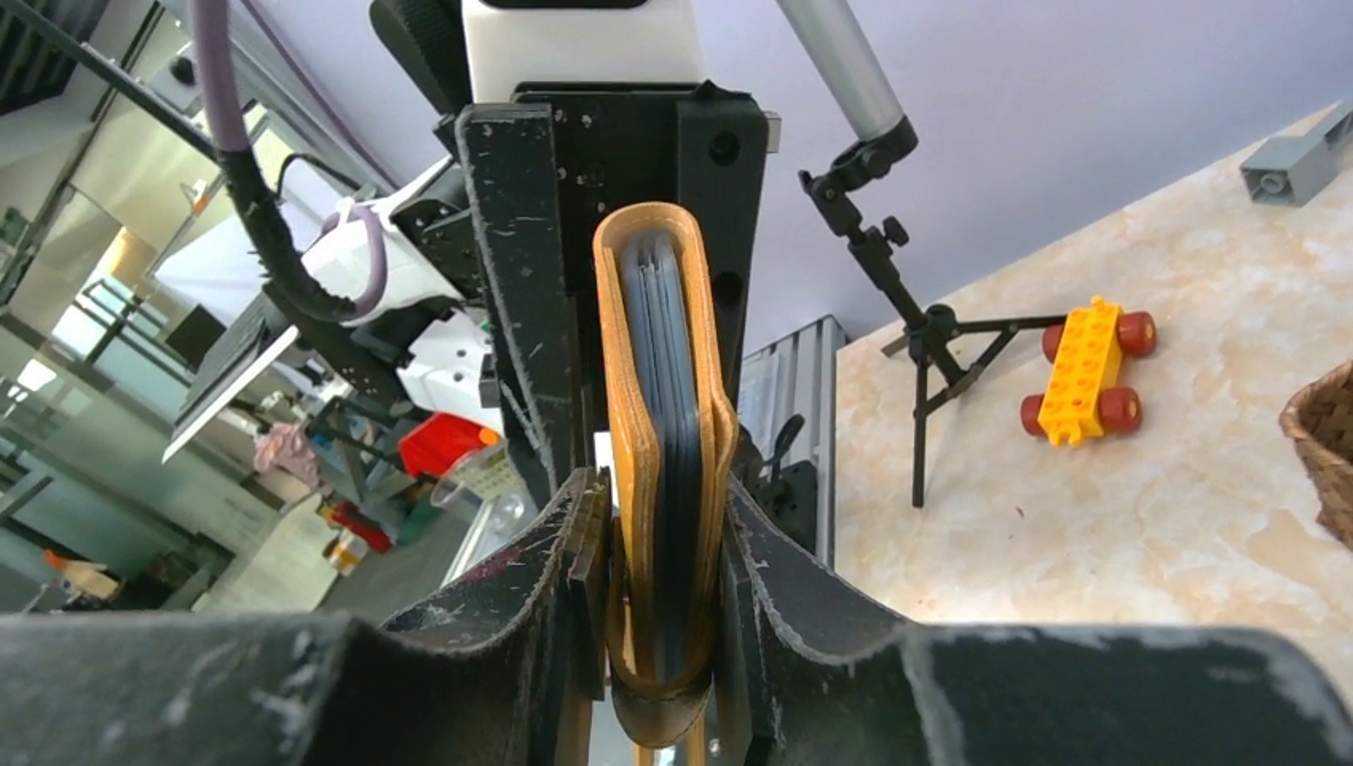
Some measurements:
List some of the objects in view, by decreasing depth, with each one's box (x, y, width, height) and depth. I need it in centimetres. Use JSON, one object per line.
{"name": "black tripod", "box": [799, 116, 267, 391], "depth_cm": 49.0}
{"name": "gray metal block", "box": [1240, 104, 113, 102], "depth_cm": 42.3}
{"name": "yellow toy car", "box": [1021, 297, 137, 150], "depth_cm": 41.1}

